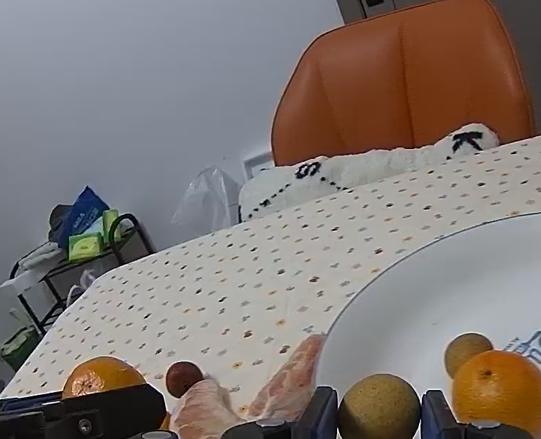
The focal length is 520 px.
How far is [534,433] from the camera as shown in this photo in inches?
7.17

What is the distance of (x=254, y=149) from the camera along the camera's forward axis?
190.5 centimetres

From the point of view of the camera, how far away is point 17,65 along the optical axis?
6.347 ft

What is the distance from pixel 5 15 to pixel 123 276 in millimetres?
1786

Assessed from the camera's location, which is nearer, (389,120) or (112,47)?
(389,120)

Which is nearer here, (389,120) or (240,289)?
(240,289)

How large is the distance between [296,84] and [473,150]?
0.380m

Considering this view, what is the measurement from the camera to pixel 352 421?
0.120 meters

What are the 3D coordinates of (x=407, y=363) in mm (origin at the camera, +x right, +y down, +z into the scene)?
(73, 78, 269)

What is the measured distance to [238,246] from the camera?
557 millimetres

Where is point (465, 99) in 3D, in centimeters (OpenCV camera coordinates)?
(29.2, -19.1, 75.3)

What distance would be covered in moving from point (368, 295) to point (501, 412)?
12.1cm

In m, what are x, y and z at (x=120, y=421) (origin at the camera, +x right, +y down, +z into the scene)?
(-0.055, 0.068, 0.168)

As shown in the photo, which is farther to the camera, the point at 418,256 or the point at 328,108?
the point at 328,108

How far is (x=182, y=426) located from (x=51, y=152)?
6.659 ft

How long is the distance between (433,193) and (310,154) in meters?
0.469

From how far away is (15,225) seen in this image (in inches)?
89.06

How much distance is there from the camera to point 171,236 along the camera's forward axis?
2.118m

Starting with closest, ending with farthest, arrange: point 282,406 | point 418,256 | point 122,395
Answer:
point 122,395 < point 282,406 < point 418,256

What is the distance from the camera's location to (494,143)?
670mm

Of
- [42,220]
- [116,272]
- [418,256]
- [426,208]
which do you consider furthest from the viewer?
[42,220]

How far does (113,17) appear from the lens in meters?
1.792
